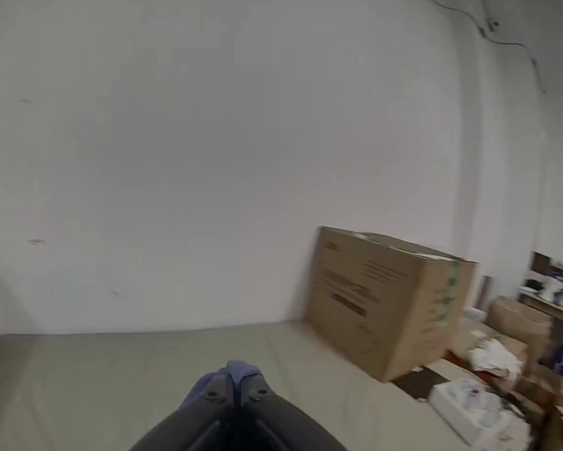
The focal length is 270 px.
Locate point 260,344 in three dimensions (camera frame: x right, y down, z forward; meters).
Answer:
(-0.079, 0.488, 1.054)

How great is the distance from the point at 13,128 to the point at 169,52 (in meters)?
0.662

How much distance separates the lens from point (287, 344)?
3.565 feet

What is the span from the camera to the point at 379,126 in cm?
144.4

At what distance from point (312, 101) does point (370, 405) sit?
4.124 ft

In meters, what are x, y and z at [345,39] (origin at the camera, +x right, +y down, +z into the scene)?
(0.380, -1.008, 1.263)

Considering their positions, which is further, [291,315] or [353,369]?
[291,315]

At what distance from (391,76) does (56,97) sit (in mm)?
1688

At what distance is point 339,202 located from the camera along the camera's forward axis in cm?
137.4

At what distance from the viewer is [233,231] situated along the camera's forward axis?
1119 millimetres

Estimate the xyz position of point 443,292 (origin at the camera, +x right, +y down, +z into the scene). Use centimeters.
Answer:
(64.3, 23.2, 94.1)

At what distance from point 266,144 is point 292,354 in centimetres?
87.1

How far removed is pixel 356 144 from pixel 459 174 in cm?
124.8

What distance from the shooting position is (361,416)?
0.685m

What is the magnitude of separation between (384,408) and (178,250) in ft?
3.133

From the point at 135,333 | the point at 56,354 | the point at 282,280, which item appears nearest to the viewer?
the point at 56,354

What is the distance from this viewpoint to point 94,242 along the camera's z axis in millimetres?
846

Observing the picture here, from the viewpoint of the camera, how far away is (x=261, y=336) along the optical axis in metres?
1.122

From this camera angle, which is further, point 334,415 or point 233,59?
point 233,59

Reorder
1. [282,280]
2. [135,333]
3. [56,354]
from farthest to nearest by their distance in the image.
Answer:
[282,280], [135,333], [56,354]

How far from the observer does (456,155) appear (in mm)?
1928

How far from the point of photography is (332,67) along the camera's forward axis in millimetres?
1244

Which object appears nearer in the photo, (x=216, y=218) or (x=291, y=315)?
(x=216, y=218)
